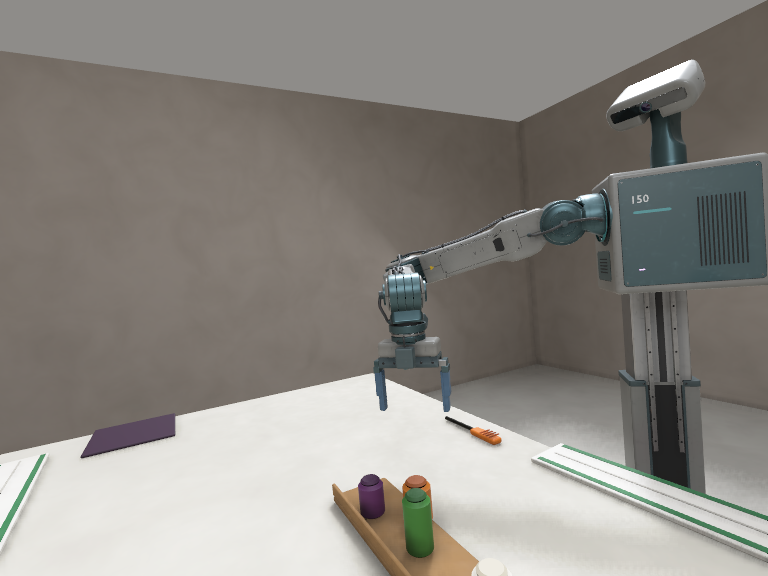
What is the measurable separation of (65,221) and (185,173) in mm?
844

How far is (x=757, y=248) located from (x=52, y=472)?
6.063 feet

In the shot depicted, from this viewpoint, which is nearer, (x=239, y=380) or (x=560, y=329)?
(x=239, y=380)

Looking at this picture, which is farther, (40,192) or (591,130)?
(591,130)

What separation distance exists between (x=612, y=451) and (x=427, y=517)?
243.1 cm

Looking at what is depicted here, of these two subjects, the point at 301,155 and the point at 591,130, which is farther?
the point at 591,130

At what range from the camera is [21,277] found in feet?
8.48

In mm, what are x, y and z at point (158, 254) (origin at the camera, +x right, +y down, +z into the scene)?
(-1678, -249, 2949)

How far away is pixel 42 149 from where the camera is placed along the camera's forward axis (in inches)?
103.90

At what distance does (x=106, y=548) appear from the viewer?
2.537 ft

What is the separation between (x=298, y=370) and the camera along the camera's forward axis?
343.7 cm

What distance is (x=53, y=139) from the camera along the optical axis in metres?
2.67

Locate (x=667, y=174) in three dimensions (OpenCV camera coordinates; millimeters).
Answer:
(603, -242, 844)

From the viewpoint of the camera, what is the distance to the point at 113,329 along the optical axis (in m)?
2.82

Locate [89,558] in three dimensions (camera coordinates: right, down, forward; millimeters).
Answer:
(-556, 511, 748)

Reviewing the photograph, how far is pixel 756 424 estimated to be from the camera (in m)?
2.73

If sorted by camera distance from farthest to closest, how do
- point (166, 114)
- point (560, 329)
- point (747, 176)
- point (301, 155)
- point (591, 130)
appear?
point (560, 329) > point (591, 130) > point (301, 155) > point (166, 114) > point (747, 176)

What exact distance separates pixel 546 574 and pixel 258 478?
68.6 centimetres

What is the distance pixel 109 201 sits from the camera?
2810mm

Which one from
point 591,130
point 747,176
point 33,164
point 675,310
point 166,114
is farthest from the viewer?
point 591,130

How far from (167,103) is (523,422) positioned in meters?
3.66

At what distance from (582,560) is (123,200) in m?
3.29

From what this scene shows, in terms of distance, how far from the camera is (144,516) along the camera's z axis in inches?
34.35
